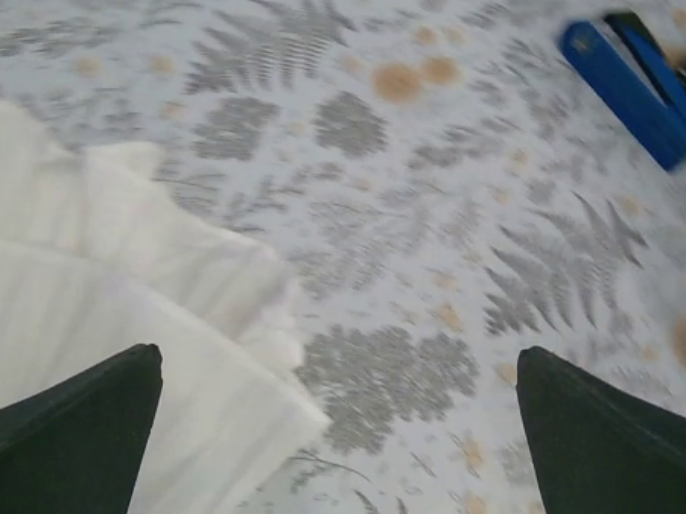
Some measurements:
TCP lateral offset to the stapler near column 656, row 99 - Right by 0.25 metres.
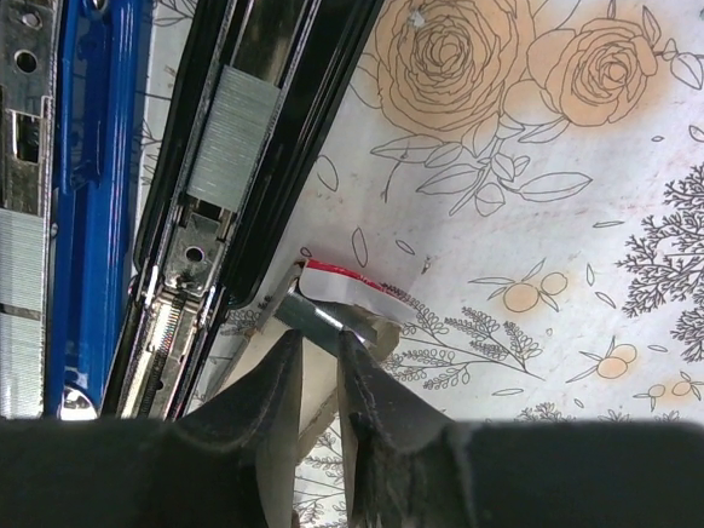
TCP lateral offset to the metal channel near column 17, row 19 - Left by 0.06 metres.
